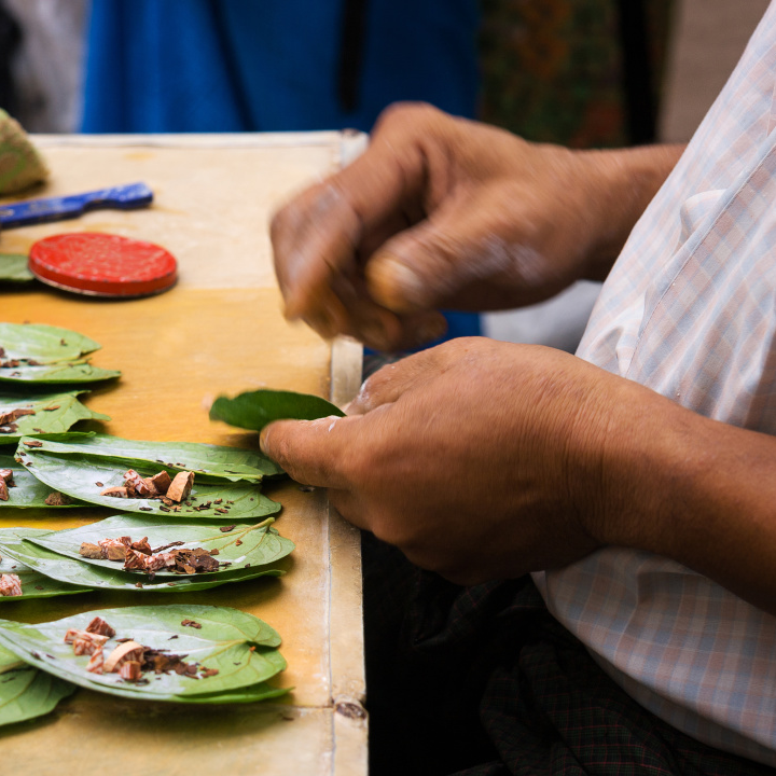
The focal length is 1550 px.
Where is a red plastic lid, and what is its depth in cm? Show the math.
Position in the image: (102, 264)
Opposite edges: (29, 258), (177, 273)
Apparent size = √((177 − 29)² + (273 − 258)²) = 149 px
True size ≈ 7.8 cm
Depth = focal length × true size / apparent size = 1550 × 7.8 / 149 = 81.1 cm
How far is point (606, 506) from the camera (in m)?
0.59
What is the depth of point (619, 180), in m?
0.73
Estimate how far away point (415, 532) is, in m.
0.62
